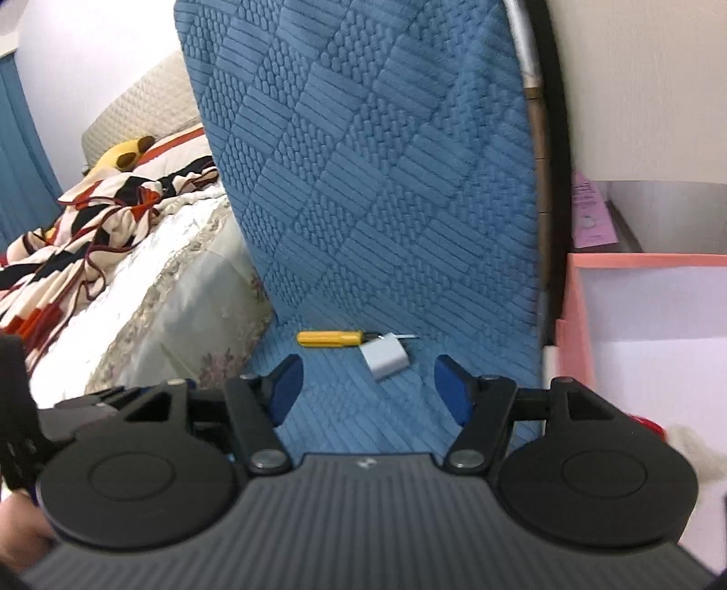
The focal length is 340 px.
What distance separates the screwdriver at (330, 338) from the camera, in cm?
43cm.

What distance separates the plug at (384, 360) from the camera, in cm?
37cm.

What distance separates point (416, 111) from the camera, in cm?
27cm.

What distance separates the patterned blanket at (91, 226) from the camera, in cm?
61cm.

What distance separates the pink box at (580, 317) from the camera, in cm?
21cm.

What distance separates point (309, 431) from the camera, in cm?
34cm.

